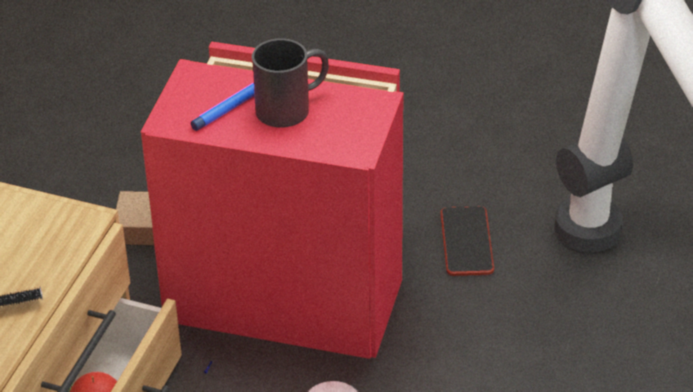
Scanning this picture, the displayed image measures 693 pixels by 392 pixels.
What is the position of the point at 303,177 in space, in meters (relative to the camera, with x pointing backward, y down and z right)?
(-2.363, -0.024, -0.056)

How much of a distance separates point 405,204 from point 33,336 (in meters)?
0.75

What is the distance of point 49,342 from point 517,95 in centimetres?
104.0

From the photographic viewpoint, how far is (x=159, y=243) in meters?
2.52

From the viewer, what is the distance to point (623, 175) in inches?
104.38

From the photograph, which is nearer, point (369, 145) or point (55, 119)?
point (369, 145)

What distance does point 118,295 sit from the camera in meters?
2.46

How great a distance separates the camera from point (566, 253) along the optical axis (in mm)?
2715

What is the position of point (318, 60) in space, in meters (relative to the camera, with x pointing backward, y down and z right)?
(-2.525, -0.189, -0.039)

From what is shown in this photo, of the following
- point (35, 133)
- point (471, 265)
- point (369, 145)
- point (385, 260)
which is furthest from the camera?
point (35, 133)

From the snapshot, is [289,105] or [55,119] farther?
[55,119]

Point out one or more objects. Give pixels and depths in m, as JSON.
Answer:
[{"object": "marker", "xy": [222, 108], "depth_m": 2.402}, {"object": "mug", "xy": [283, 81], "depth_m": 2.340}]

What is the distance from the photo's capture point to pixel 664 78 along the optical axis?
302.7 centimetres

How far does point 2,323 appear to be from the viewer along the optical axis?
2.27 m

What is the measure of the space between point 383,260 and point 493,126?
20.48 inches

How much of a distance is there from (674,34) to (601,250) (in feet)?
1.62

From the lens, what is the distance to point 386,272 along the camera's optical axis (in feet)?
8.31

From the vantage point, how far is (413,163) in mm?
2874
